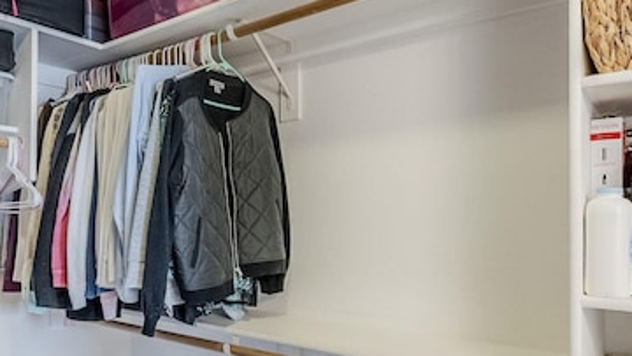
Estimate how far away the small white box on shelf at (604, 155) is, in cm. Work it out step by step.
Edge pixels: (607, 117), (607, 190)
Physical size ≈ 13.8 cm
Apparent size = 190 - 117 = 73 px
Focal length ≈ 530 px
Depth = focal length × physical size / apparent size = 530 × 13.8 / 73 = 100.2 cm
